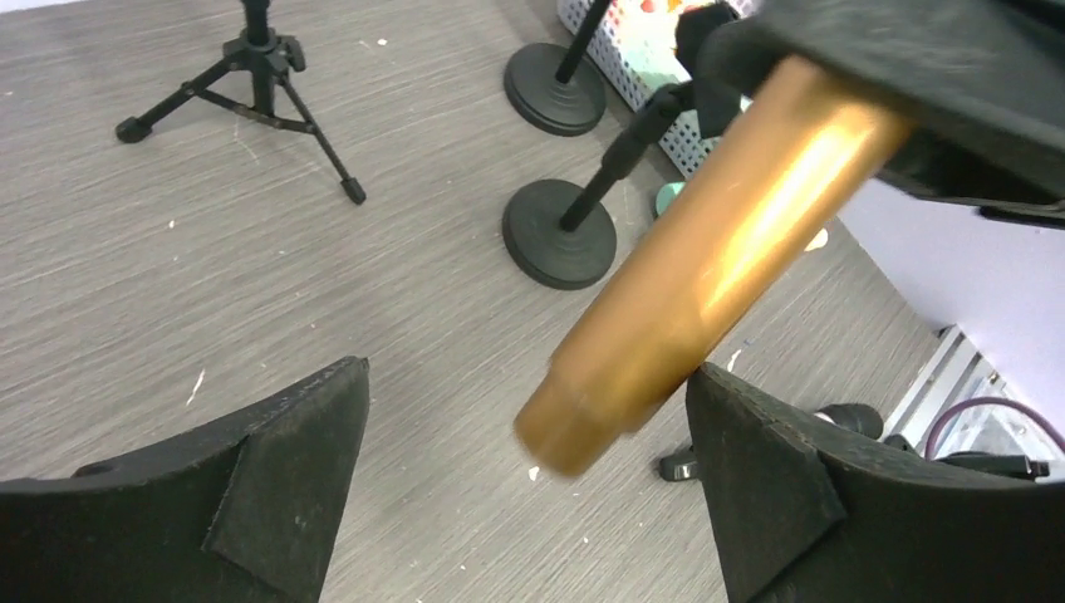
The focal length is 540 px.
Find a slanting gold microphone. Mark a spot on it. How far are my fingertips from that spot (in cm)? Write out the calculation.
Where the fingertips would meet: pixel (523, 370), depth ≈ 14.9 cm
Slanting gold microphone: pixel (815, 137), depth ≈ 11.0 cm
Forward = object depth − fingertip depth = 11.0 − 14.9 = -3.9 cm
Right of the fingertips ≈ 6.1 cm
Down from the fingertips ≈ -5.2 cm
Straight-line distance = √(forward² + right² + down²) = √((-3.9)² + 6.1² + (-5.2)²) = 8.9 cm
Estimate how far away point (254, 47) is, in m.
0.36
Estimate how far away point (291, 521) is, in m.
0.10
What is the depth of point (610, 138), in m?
0.58
